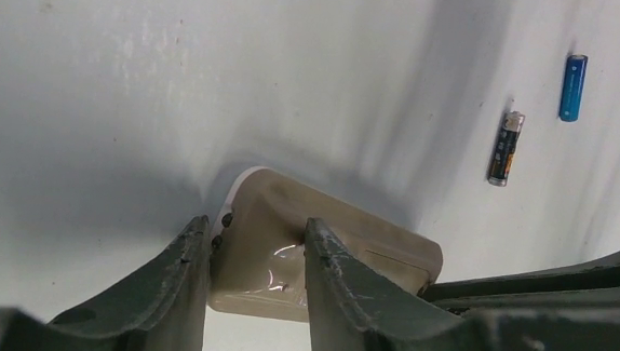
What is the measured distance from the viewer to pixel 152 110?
124 millimetres

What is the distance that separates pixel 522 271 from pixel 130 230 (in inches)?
13.30

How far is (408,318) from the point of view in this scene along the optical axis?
0.076 meters

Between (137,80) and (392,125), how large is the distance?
11.6 cm

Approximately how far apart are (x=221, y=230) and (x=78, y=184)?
0.151ft

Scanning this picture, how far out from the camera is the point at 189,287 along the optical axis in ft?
0.335

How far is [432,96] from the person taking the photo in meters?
0.216

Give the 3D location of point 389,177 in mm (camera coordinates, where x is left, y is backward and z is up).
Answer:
(-35, -213, -1)

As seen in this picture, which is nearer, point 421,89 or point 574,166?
point 421,89

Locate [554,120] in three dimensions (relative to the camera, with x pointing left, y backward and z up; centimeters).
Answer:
(-16.1, -32.4, 3.7)

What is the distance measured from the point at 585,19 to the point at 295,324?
0.263 metres

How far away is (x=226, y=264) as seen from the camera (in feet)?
0.463

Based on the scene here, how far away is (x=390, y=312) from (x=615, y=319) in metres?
0.045

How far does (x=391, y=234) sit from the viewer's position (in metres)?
0.196

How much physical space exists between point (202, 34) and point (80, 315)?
0.274ft

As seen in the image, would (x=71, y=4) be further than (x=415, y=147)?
No

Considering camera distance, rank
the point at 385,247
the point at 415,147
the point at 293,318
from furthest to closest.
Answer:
1. the point at 415,147
2. the point at 385,247
3. the point at 293,318

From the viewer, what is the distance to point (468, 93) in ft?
0.776

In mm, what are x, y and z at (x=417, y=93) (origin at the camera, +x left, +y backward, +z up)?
(-46, -207, 36)

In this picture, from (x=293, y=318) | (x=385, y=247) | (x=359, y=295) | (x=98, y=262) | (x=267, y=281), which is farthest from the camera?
(x=385, y=247)

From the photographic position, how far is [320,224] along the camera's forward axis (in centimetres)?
14.1

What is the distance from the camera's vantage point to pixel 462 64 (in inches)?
8.86
